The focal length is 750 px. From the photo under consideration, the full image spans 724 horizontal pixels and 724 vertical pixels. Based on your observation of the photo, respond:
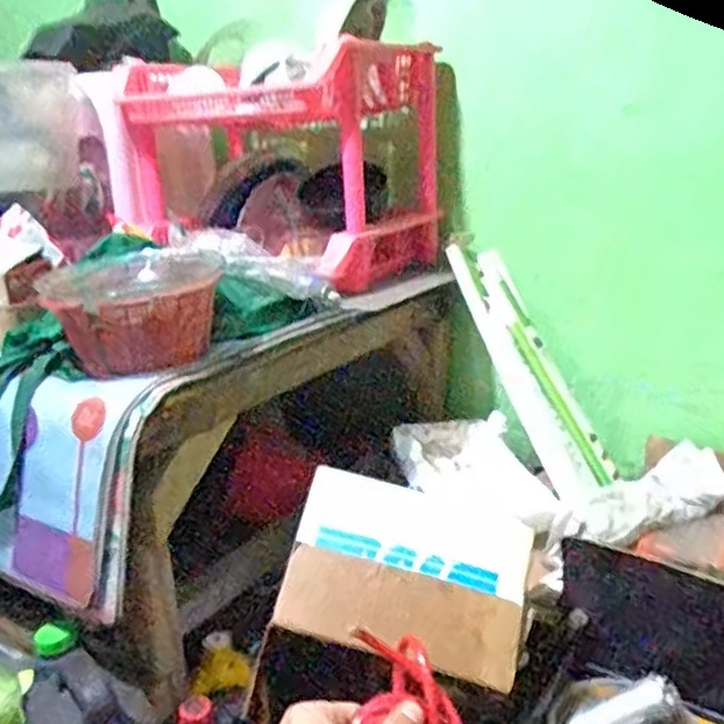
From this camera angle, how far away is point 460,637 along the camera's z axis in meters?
0.806

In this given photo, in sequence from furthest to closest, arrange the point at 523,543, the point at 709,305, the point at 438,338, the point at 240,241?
the point at 438,338
the point at 709,305
the point at 240,241
the point at 523,543

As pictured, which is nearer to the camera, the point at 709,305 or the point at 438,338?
the point at 709,305

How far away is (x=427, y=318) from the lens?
1.232 m

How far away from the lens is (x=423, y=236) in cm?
126.0

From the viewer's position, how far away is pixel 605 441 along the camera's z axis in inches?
48.79

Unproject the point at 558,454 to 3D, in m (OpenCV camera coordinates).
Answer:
(0.306, 0.144, 1.166)

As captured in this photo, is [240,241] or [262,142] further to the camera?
[262,142]

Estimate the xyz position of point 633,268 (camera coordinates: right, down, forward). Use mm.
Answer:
(429, -148, 1182)

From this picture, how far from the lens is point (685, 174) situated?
1127 mm

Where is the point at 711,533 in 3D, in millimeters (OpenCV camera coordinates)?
(503, 247, 1077)

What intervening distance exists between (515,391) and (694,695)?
484 millimetres

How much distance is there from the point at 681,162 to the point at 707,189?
0.188ft

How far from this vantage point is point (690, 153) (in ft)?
3.672

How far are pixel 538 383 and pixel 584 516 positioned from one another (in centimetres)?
21.9

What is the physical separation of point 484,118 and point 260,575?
81.7 cm

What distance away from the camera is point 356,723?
0.400m

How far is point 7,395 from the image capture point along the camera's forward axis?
86.4 cm

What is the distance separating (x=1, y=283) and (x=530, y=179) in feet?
2.703

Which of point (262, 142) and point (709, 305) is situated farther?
point (262, 142)

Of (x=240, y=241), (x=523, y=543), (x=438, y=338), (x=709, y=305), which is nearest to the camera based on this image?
(x=523, y=543)

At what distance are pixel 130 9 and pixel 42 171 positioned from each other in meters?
0.322

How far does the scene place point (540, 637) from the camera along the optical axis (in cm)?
95.6
